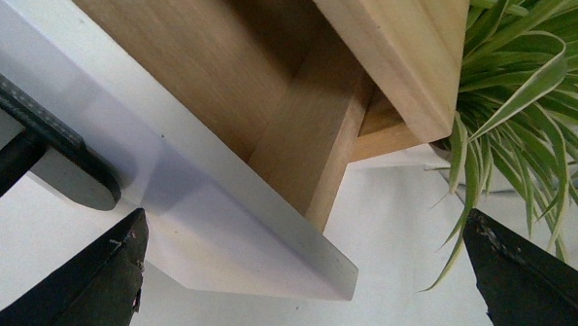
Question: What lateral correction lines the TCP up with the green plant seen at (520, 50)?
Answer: Right 0.156 m

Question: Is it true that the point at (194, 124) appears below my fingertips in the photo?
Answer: No

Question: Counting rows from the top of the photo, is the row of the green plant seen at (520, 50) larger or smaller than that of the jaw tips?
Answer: Smaller

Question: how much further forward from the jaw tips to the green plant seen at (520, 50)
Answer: ~0.168 m

